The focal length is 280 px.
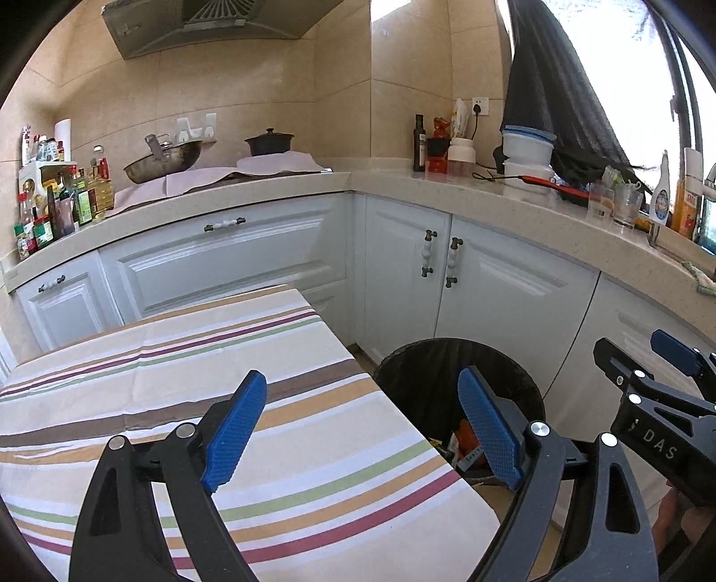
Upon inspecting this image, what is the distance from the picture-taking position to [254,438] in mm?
225

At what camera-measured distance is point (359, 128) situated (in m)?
0.887

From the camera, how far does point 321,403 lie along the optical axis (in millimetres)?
268

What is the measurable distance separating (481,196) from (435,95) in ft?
2.646

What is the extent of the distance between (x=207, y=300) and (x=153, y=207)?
32.3 centimetres

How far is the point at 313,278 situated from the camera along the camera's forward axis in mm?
918

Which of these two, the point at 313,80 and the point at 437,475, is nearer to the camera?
the point at 437,475

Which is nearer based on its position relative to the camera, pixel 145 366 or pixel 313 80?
pixel 145 366

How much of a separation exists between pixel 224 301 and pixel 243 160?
1.917 feet

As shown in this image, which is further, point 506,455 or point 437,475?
point 437,475

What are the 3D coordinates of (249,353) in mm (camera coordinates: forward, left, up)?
(335, 147, -69)

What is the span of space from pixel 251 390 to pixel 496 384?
17.94 inches

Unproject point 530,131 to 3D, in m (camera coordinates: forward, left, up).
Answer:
(0.583, -0.498, 0.498)

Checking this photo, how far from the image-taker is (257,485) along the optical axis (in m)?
0.181

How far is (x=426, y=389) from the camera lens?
47.8cm

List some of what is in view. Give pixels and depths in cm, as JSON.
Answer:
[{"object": "striped cloth", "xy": [179, 371], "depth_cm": 29.3}]

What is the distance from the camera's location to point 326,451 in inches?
8.59

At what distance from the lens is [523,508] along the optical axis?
0.133 feet
